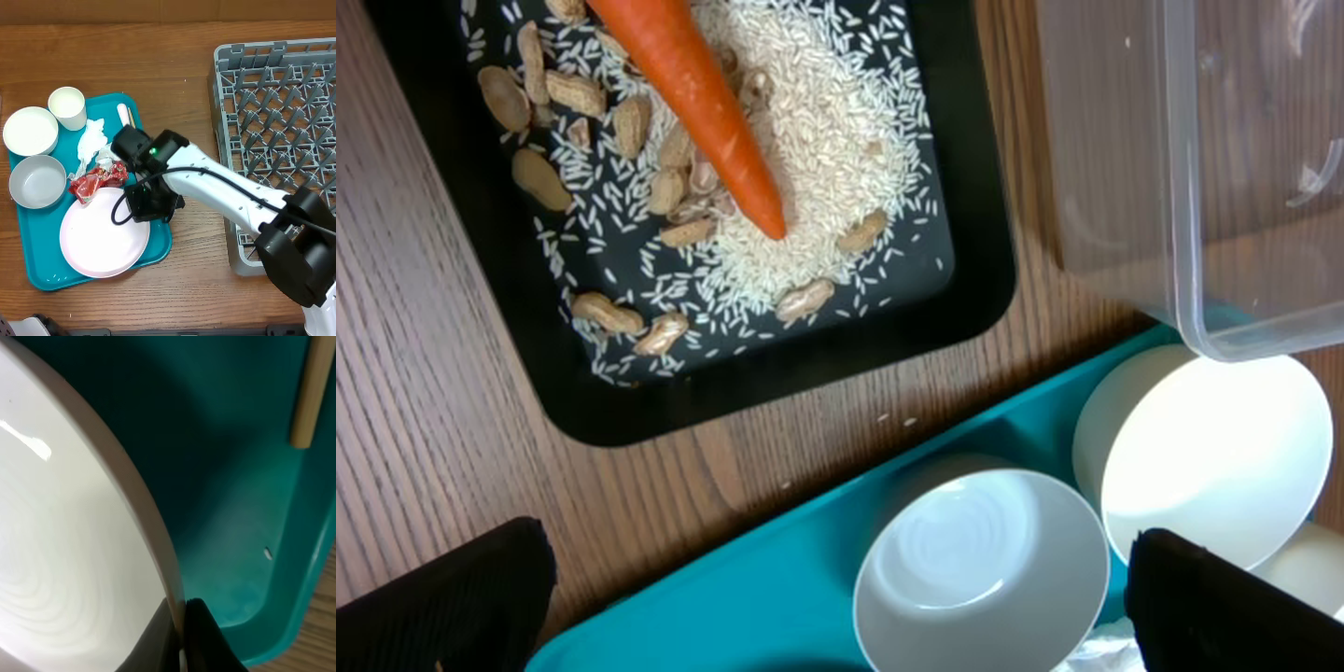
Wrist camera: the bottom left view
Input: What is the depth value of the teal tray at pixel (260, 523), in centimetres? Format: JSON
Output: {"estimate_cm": 13.0}
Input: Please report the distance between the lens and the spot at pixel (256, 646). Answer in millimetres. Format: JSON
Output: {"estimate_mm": 153}
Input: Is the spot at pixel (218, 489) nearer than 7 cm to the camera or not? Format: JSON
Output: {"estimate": false}
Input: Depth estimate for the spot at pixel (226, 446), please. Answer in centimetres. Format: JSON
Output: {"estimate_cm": 11.9}
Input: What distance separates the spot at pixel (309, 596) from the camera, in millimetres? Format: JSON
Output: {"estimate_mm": 123}
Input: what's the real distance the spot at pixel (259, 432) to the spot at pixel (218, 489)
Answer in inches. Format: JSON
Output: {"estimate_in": 1.2}
